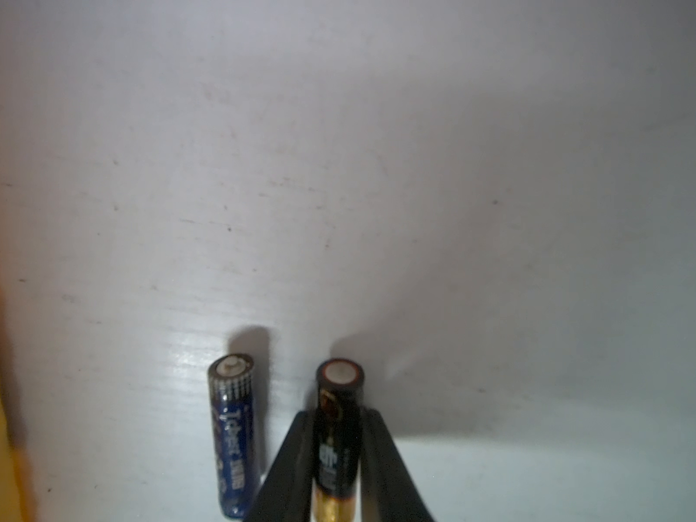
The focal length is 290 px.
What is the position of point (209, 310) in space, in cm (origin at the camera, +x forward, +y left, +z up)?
(8.5, 4.1, -1.4)

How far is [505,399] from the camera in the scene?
9.3 cm

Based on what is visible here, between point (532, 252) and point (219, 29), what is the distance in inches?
3.71

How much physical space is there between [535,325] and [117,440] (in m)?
0.138

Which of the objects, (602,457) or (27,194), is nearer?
(27,194)

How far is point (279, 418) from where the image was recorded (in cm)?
9.5

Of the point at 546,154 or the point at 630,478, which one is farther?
the point at 630,478

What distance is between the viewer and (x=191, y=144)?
0.073 metres

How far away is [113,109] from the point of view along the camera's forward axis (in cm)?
7.0

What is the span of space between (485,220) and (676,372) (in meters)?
0.072

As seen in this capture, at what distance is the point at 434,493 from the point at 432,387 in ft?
0.128

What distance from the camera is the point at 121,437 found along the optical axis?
0.095 metres

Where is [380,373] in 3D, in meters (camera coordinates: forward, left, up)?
(0.091, -0.010, -0.032)

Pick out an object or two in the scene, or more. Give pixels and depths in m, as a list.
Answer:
- black battery (338, 433): 0.080 m
- blue battery (231, 429): 0.083 m

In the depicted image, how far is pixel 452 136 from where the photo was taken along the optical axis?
74 mm

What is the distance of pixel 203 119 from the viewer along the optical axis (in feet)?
0.234

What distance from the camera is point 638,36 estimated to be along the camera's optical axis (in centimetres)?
6.9
